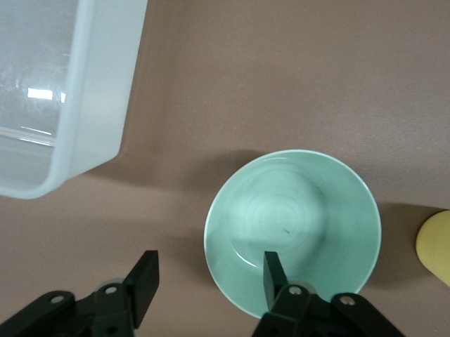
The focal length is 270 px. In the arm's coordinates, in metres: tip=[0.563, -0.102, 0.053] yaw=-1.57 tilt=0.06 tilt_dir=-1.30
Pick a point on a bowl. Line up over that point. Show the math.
Bowl: at (297, 203)
Spot straight below the gripper: (210, 266)
Gap right in the picture ~ 0.071 m
Gap up in the picture ~ 0.030 m
Picture right, in the arm's axes = (cos(yaw), sin(yaw)) = (cos(-1.57), sin(-1.57)) = (0.001, -1.000)
Picture up, in the arm's axes = (-sin(yaw), cos(yaw)) = (1.000, 0.001)
Move = gap right * picture right + gap up * picture up = 0.071 * (0.001, -1.000) + 0.030 * (1.000, 0.001) = (0.030, -0.071) m
New position = tip + move = (0.563, -0.102) + (0.030, -0.071) = (0.593, -0.173) m
Distance to move = sqrt(0.030**2 + (-0.071)**2) = 0.077 m
Lined up already (within 0.02 m)? 0.077 >= 0.02, so no
